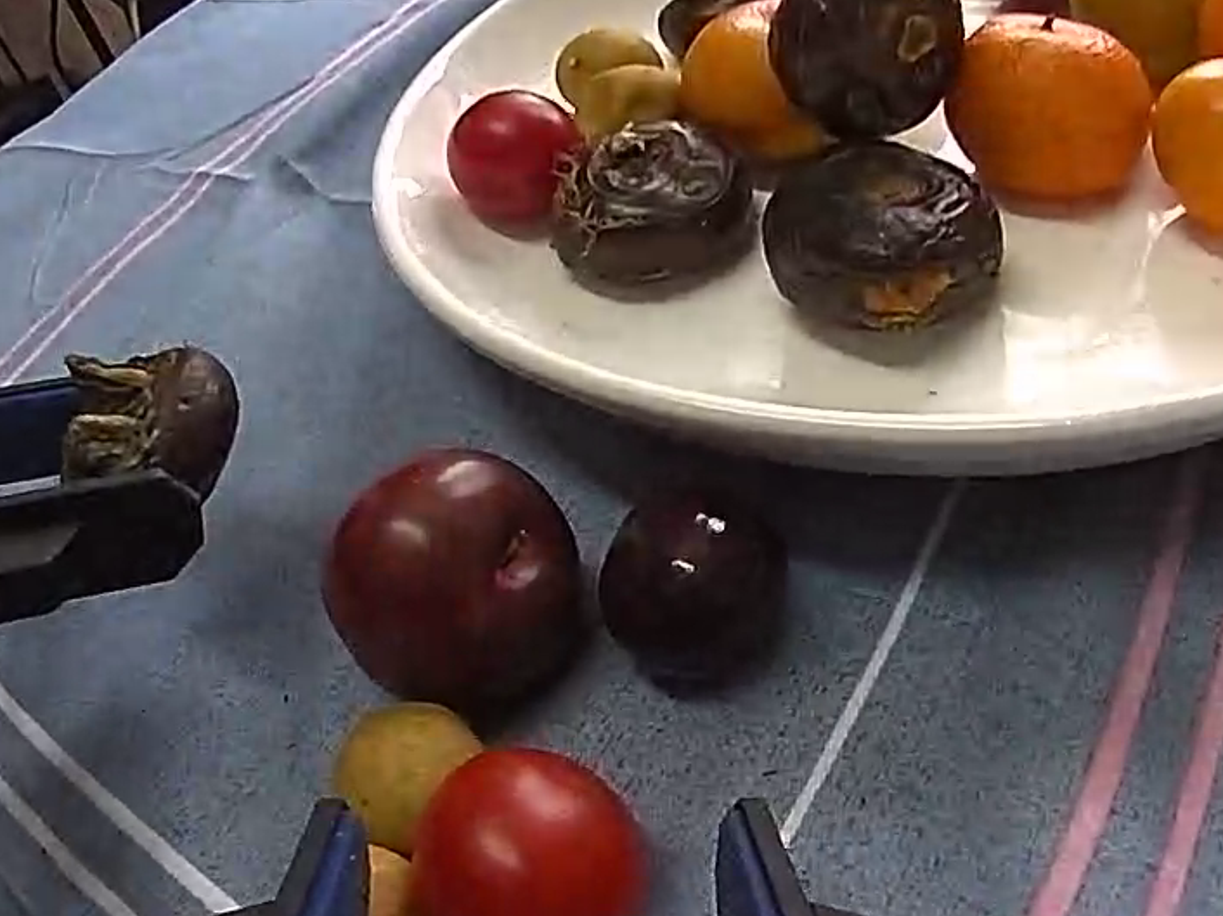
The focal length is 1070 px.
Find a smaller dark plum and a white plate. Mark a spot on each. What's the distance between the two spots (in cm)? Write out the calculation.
Smaller dark plum: at (693, 586), depth ~ 14.6 cm
White plate: at (970, 421), depth ~ 12.9 cm
Difference across the image ~ 4.1 cm
Depth difference = 14.6 - 12.9 = 1.7 cm
Distance = sqrt(difference across the image**2 + depth difference**2) = sqrt(4.1**2 + 1.7**2) = 4.4 cm
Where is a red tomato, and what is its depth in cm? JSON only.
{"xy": [532, 866], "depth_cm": 12.3}
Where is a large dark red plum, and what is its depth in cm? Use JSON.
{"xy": [454, 577], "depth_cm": 14.7}
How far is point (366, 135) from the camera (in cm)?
31.1
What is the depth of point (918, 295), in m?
0.167
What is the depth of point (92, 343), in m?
0.296
